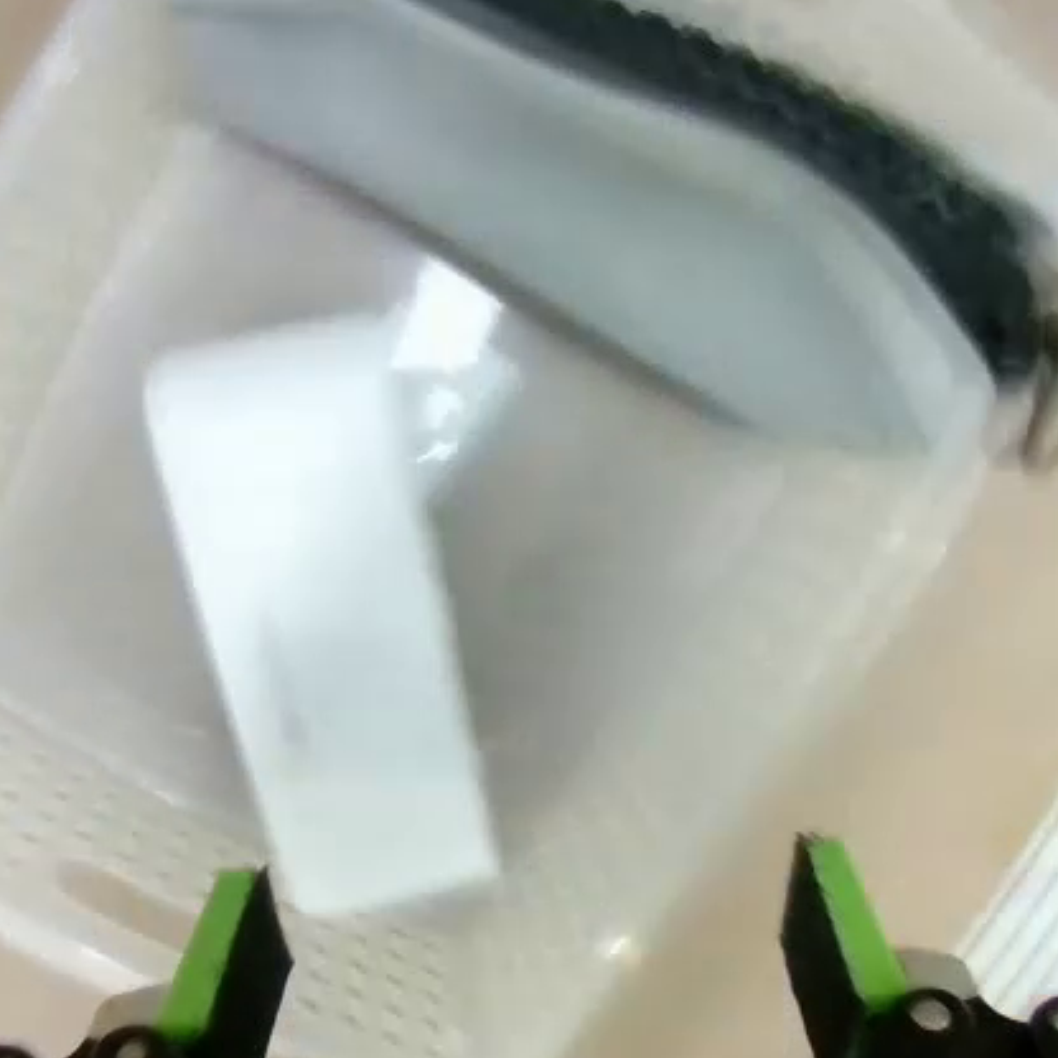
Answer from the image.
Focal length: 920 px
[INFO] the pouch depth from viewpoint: 17.2 centimetres
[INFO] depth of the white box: 18.7 centimetres
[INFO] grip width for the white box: 5.1 centimetres
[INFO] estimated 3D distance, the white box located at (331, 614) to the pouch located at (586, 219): 9.5 centimetres
